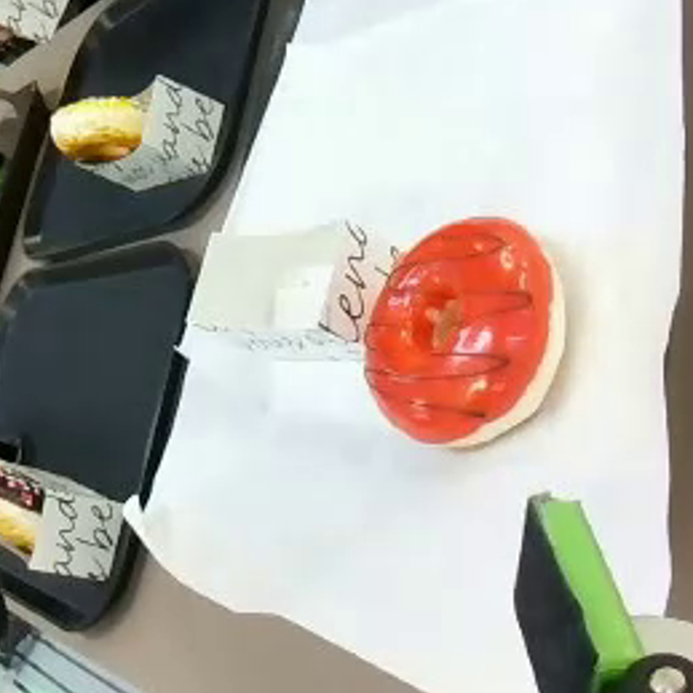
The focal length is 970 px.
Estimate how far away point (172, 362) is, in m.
0.60
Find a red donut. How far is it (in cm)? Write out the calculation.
Pixel: (469, 319)
Edge pixels: (464, 220), (464, 445)
Span in pixels = 445 - 220 = 225 px
Actual span: about 9.0 cm
Distance from the camera = focal length * actual span / span in pixels = 970 * 9.0 / 225 = 38.8 cm
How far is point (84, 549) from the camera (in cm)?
56.5
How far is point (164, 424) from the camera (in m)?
0.59
